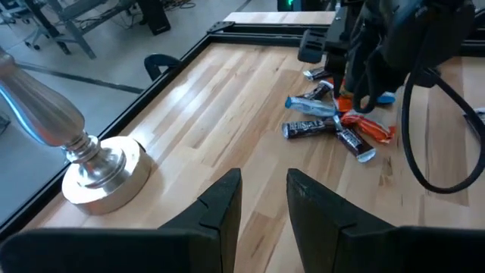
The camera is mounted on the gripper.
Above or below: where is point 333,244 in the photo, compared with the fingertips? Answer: Point 333,244 appears below the fingertips in the photo.
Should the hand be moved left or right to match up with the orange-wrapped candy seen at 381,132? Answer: Going by the photo, right.
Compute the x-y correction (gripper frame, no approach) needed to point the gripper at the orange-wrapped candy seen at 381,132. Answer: Move the gripper 17.9 cm right and 5.2 cm down.
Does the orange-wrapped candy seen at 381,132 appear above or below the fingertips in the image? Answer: The orange-wrapped candy seen at 381,132 appears above the fingertips in the image.
